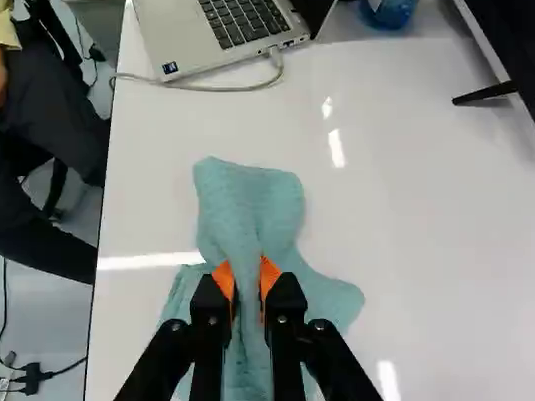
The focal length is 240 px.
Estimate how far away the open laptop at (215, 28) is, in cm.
34.0
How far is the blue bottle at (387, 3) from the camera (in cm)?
32.4
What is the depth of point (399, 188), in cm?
26.7
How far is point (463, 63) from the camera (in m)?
0.325
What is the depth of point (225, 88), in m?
0.311
